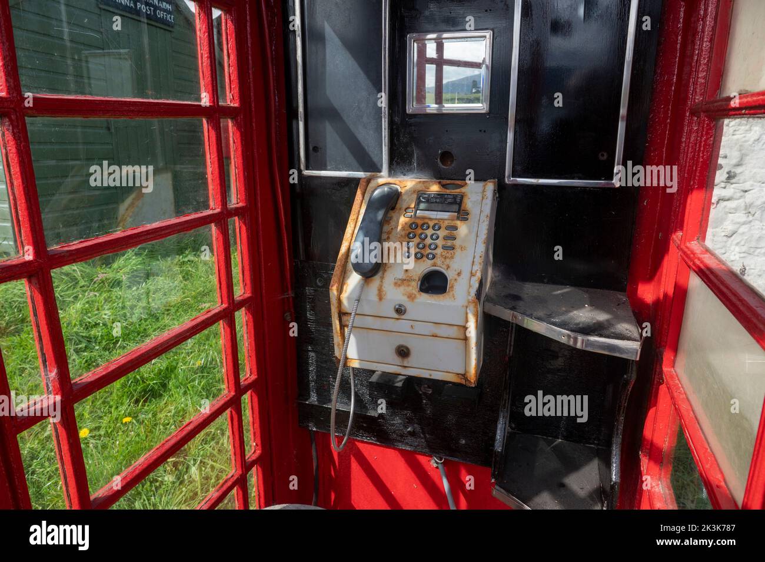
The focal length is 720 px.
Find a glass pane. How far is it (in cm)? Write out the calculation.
Pixel: (115, 174)
Opposite edges: (36, 178), (204, 166)
Span in pixels = sqrt((204 - 36)**2 + (178 - 166)**2) = 168 px
Physical span ~ 35.2 cm
Depth = focal length * physical span / span in pixels = 720 * 35.2 / 168 = 150.9 cm
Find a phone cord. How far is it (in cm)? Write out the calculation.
Pixel: (341, 377)
Opposite edges: (336, 450), (362, 277)
Span in pixels = sqrt((362 - 336)**2 + (450 - 277)**2) = 175 px
Physical span ~ 40.1 cm
Depth = focal length * physical span / span in pixels = 720 * 40.1 / 175 = 165.0 cm
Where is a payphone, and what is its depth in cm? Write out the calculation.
Pixel: (412, 281)
Opposite edges: (341, 449), (440, 182)
Span in pixels = sqrt((440 - 341)**2 + (449 - 182)**2) = 285 px
Physical span ~ 61.3 cm
Depth = focal length * physical span / span in pixels = 720 * 61.3 / 285 = 154.9 cm
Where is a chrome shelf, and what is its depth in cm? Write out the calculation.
Pixel: (568, 314)
Opposite edges: (489, 290), (641, 337)
Span in pixels = sqrt((641 - 489)**2 + (337 - 290)**2) = 159 px
Physical span ~ 34.8 cm
Depth = focal length * physical span / span in pixels = 720 * 34.8 / 159 = 157.6 cm
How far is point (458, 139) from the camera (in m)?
1.760
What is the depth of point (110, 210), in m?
1.482
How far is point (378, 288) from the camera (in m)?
1.542
